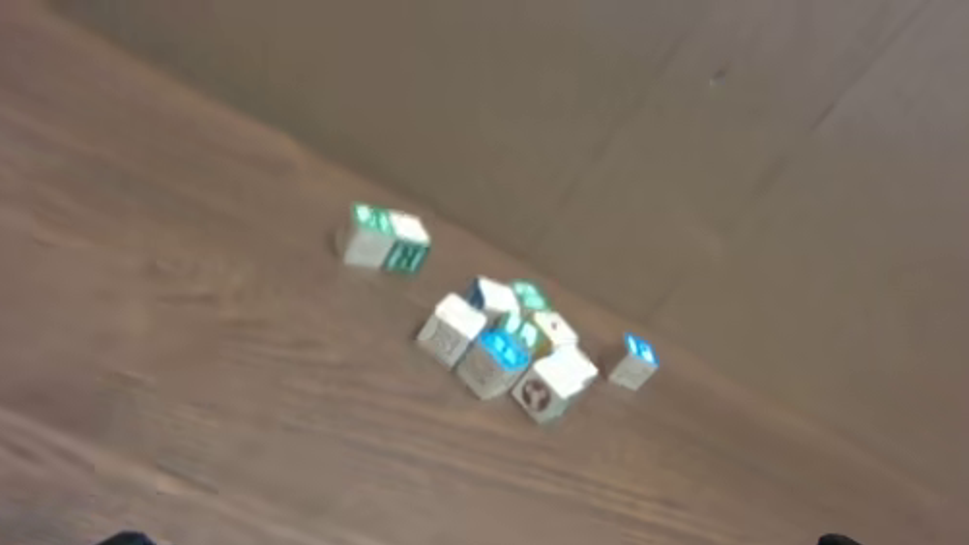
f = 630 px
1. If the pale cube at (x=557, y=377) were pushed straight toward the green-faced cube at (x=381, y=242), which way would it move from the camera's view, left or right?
Left.
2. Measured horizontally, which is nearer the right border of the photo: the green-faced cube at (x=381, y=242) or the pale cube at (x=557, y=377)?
The pale cube.
